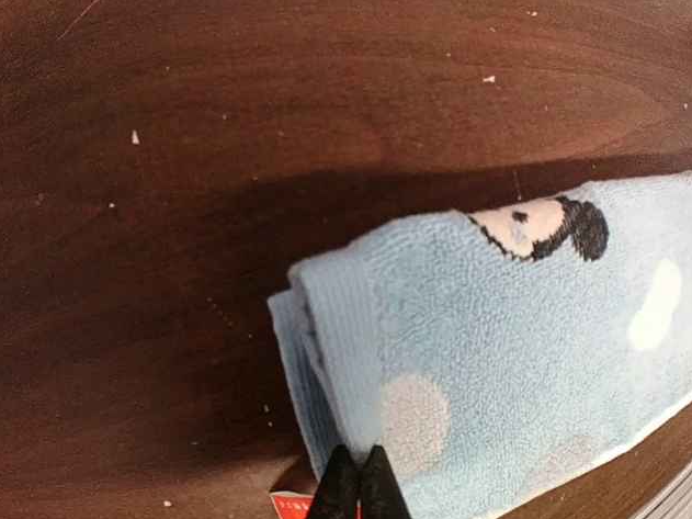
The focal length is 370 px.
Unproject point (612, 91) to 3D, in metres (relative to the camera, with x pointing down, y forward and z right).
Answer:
(-0.081, 0.131, 0.125)

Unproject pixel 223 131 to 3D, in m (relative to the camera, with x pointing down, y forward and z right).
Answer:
(-0.038, 0.102, -0.037)

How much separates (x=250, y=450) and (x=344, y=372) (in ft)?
0.167

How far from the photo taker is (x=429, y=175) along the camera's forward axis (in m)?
0.115

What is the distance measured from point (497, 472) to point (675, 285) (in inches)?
4.97

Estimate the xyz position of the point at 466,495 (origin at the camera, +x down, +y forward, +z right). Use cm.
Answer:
(8.5, 10.9, 4.3)

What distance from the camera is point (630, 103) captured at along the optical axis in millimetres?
134

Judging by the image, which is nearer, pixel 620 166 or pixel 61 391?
pixel 61 391

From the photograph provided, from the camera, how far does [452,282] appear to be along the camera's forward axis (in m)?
0.104

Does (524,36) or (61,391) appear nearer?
(61,391)

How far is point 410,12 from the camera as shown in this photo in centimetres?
11.0

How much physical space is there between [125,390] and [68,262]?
0.045 m

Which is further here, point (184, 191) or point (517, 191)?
point (517, 191)

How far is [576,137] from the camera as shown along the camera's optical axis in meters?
0.127

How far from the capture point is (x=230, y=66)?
0.329 ft

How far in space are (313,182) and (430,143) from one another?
0.041 metres

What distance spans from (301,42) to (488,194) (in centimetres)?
8.1

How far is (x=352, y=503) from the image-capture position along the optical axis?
0.066 meters

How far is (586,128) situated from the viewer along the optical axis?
0.128m

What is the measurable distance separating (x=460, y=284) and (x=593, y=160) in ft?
0.301

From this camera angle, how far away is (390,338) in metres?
0.099
